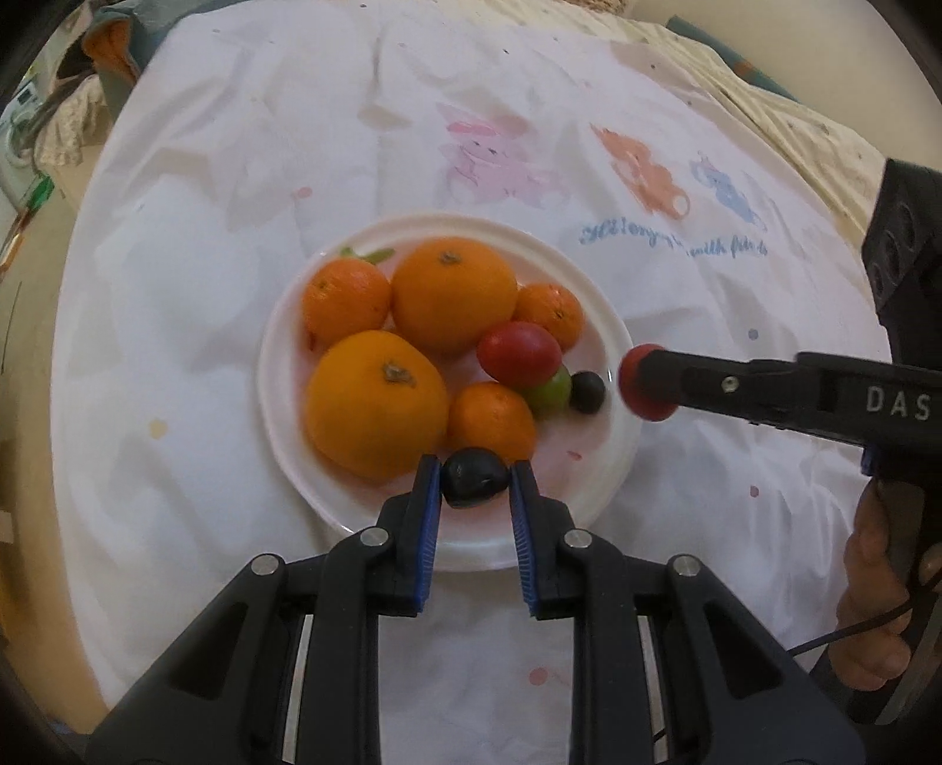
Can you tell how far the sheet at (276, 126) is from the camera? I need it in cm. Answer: 21.9 cm
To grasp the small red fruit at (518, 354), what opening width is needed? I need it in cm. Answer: 3.6 cm
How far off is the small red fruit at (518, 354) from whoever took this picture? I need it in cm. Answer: 15.8 cm
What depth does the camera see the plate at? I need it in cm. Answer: 18.2 cm
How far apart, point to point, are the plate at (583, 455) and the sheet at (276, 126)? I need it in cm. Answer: 34.3 cm
